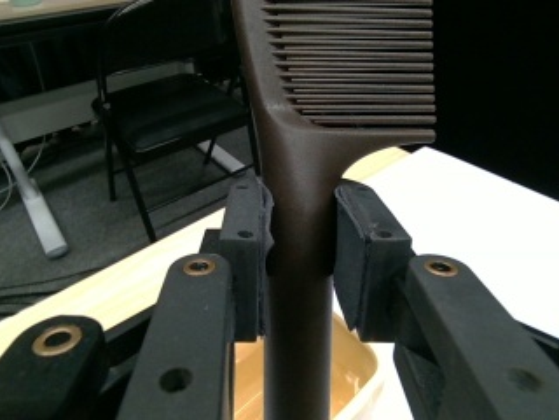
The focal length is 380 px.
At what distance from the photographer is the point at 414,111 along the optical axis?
0.10m

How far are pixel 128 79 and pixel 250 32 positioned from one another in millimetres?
1454

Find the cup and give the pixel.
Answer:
(348,375)

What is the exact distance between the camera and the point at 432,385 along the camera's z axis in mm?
67

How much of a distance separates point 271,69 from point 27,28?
872 mm

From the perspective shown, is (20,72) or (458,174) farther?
(20,72)

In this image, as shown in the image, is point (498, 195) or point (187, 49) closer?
point (498, 195)

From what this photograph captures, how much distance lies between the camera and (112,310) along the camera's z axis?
35.5 cm

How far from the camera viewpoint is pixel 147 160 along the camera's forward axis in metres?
1.03

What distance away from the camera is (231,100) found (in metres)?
1.21

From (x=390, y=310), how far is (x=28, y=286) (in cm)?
133.9

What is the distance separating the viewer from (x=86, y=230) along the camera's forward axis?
1.33m

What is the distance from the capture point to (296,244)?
0.10 metres

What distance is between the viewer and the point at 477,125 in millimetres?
1074

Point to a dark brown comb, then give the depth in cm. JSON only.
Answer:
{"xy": [313, 147], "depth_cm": 9.9}

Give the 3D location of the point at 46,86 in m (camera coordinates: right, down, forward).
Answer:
(-0.892, -0.471, 1.413)

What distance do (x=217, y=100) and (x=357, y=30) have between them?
116.0 cm

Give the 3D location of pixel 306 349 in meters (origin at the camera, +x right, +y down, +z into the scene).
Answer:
(0.007, 0.038, 0.104)

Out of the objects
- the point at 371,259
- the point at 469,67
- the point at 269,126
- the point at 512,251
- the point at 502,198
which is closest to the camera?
the point at 371,259
